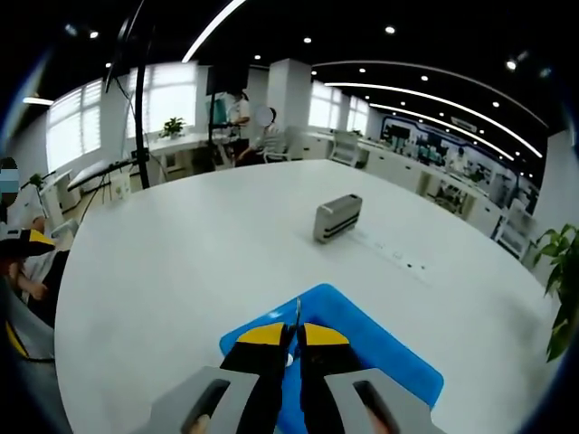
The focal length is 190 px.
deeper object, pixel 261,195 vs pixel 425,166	pixel 425,166
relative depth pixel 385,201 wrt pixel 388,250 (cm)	23
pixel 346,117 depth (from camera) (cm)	539
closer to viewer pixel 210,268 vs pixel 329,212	pixel 210,268
